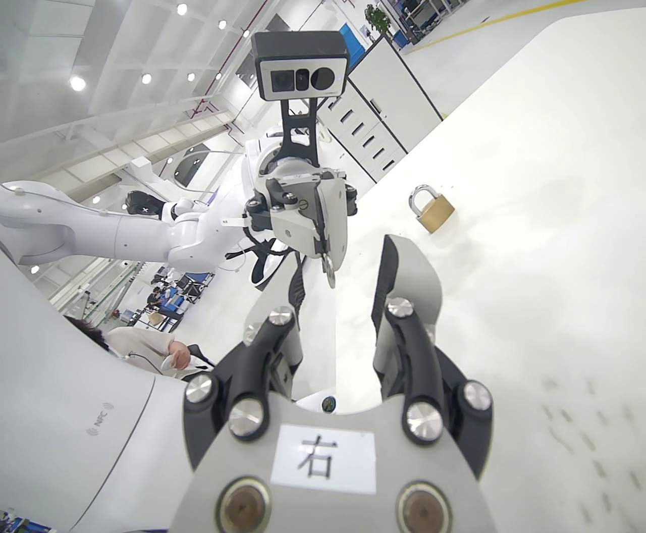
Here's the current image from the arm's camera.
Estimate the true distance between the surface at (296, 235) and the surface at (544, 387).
19.7 cm

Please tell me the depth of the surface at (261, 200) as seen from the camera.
21.3 cm

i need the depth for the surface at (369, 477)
4.5 cm

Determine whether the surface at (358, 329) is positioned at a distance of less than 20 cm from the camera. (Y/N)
N

